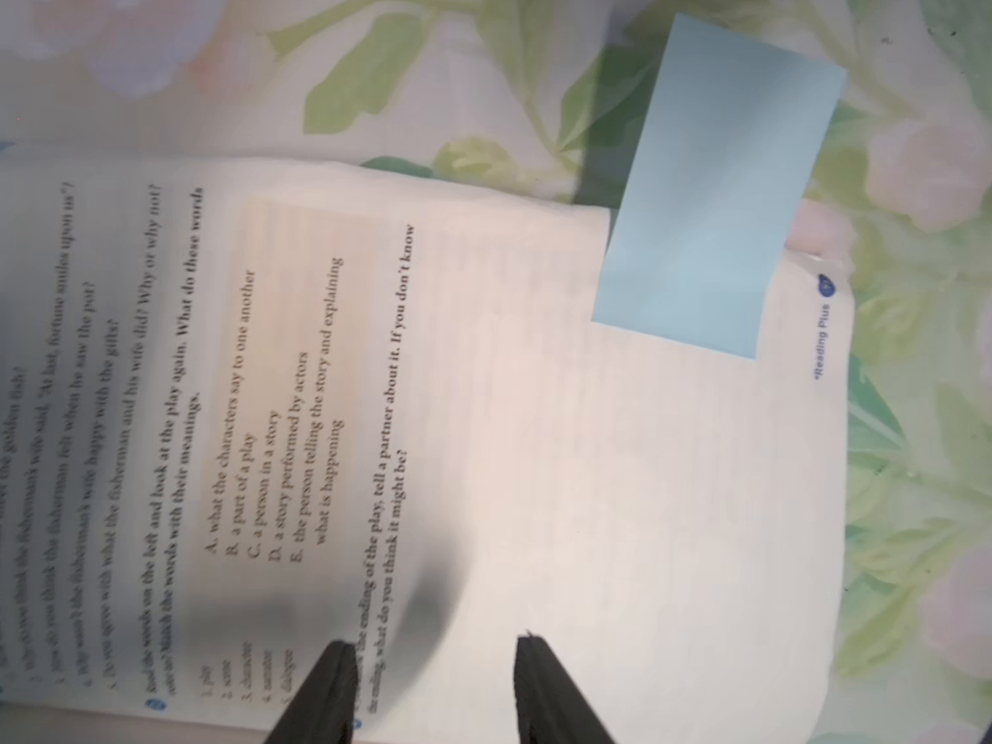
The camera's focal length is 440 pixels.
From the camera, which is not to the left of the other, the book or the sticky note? the sticky note
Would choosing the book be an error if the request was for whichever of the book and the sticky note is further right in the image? yes
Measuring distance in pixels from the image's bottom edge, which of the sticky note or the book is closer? the book
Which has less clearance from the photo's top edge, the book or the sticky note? the sticky note
